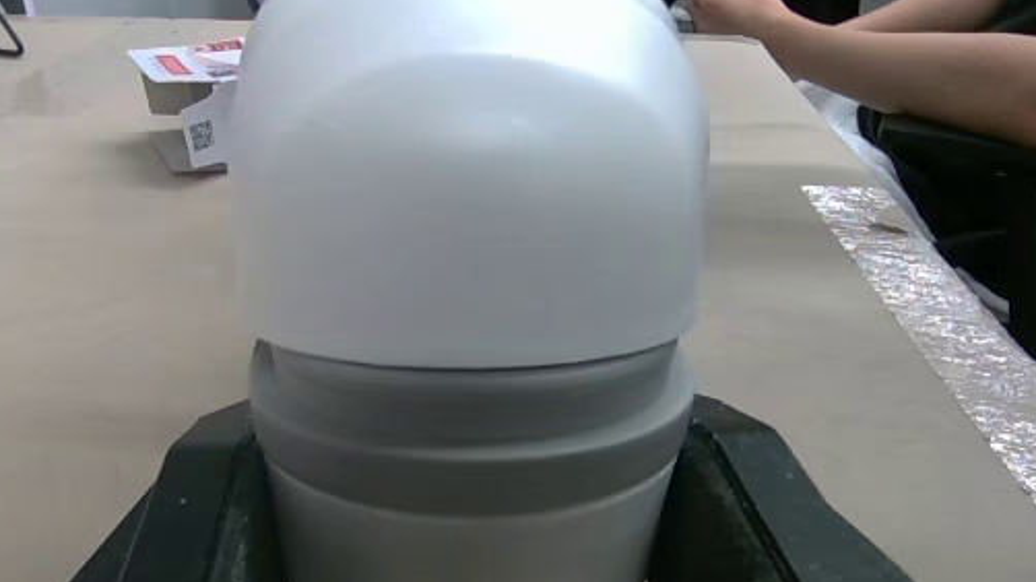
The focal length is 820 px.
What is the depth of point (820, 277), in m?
0.258
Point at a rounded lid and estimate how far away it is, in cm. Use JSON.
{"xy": [469, 155], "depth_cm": 6.1}
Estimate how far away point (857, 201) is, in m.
0.308
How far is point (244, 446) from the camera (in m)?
0.077
